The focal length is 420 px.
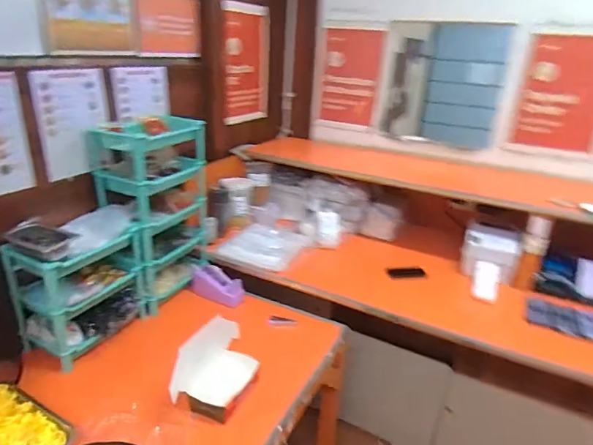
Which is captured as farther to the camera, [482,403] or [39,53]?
[482,403]

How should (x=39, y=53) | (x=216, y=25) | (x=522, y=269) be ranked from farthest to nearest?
(x=216, y=25), (x=522, y=269), (x=39, y=53)

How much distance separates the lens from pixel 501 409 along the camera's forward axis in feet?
5.412

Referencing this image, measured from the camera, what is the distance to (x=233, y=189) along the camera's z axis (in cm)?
177.8

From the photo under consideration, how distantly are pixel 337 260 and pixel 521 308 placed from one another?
636 mm

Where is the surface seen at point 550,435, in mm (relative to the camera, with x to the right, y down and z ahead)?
(975, 819, 1595)

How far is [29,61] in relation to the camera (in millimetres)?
1047

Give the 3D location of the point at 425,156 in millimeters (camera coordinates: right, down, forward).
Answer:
(613, -312, 1979)

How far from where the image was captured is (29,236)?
1114mm

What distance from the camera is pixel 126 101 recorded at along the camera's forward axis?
52.71 inches

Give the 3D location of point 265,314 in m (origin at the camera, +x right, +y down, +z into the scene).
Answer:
(-0.108, 0.317, 1.435)

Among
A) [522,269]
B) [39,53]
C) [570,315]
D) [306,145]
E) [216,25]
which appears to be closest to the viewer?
[39,53]

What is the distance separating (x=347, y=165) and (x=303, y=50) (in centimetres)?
61.6

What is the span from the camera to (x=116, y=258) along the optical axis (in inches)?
50.29

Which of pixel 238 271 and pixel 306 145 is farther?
pixel 306 145

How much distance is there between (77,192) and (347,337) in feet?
4.557

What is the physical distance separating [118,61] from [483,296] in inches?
55.55

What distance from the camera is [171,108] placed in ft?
4.993

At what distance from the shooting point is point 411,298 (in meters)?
1.526

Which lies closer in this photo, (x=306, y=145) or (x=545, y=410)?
(x=545, y=410)

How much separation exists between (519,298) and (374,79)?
3.728ft

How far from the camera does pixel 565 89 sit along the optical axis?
5.400 feet

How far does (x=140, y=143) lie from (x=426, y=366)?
1.441 m
